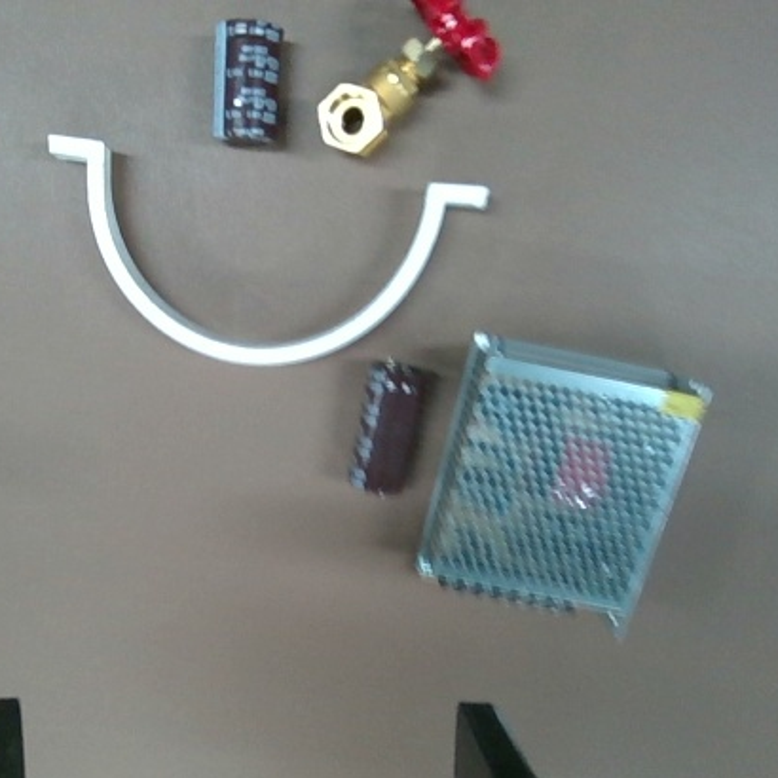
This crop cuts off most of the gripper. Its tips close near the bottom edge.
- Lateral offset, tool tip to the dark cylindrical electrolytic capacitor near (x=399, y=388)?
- Right: 6.5 centimeters.
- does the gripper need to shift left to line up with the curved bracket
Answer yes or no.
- Yes.
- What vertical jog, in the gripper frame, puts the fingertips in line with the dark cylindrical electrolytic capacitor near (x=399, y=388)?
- Up: 8.1 centimeters.
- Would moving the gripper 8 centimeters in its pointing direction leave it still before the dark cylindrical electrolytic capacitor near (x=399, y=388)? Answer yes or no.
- Yes.
